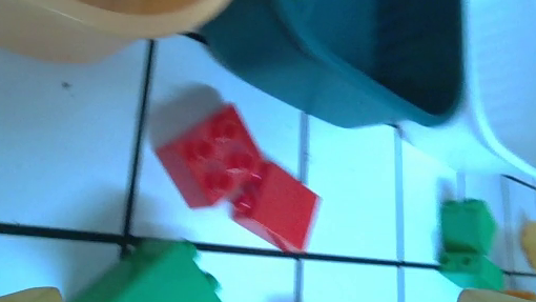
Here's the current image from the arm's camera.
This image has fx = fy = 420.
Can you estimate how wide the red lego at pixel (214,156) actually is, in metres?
0.040 metres
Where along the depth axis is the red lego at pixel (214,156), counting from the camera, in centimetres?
17.8 centimetres
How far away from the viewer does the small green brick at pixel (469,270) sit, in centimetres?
30.2 centimetres
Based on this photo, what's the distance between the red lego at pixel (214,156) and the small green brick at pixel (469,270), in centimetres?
23.0 centimetres
